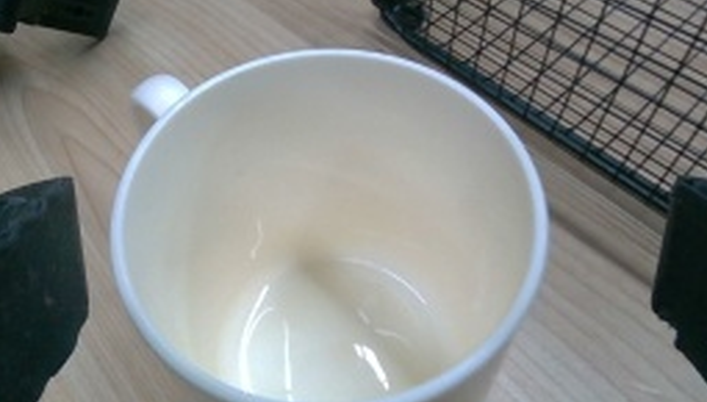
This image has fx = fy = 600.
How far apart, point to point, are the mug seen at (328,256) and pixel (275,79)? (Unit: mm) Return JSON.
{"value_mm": 72}
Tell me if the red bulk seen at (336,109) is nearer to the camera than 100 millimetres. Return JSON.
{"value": null}
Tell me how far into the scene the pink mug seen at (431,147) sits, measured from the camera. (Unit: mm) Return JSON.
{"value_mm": null}
